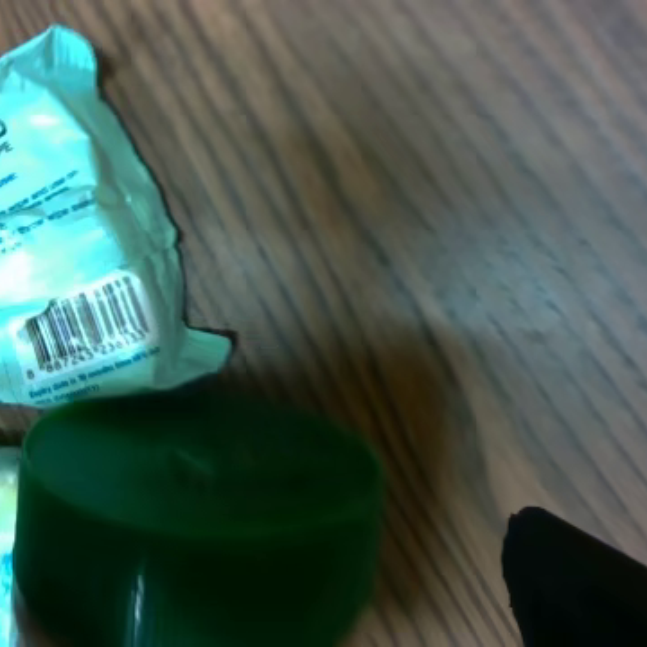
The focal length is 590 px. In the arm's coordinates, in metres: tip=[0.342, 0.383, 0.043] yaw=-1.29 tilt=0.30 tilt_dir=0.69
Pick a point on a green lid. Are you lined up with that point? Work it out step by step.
Green lid: at (200, 495)
Where the gripper would land: (239, 534)
Error right in the picture ≈ -0.007 m
Error up in the picture ≈ 0.004 m
Picture right, in the arm's axes = (cos(yaw), sin(yaw)) = (cos(-1.29), sin(-1.29)) = (0.277, -0.961)
Picture up, in the arm's axes = (-sin(yaw), cos(yaw)) = (0.961, 0.277)
Move = error right · picture right + error up · picture up = -0.007 · (0.277, -0.961) + 0.004 · (0.961, 0.277) = (0.002, 0.008) m
Goal = tip + move = (0.342, 0.383) + (0.002, 0.008) = (0.344, 0.391) m
Length of the move = √(0.002² + 0.008²) = 0.008 m
Lined up (within 0.02 m)? 0.008 < 0.02, so yes
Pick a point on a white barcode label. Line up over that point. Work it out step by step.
White barcode label: at (92, 326)
Where the gripper would land: (239, 534)
Error right in the picture ≈ -0.033 m
Error up in the picture ≈ 0.029 m
Picture right, in the arm's axes = (cos(yaw), sin(yaw)) = (cos(-1.29), sin(-1.29)) = (0.277, -0.961)
Picture up, in the arm's axes = (-sin(yaw), cos(yaw)) = (0.961, 0.277)
Move = error right · picture right + error up · picture up = -0.033 · (0.277, -0.961) + 0.029 · (0.961, 0.277) = (0.019, 0.040) m
Goal = tip + move = (0.342, 0.383) + (0.019, 0.040) = (0.361, 0.423) m
Length of the move = √(0.019² + 0.040²) = 0.044 m
Lined up before the move (within 0.02 m)? 0.044 ≥ 0.02, so no
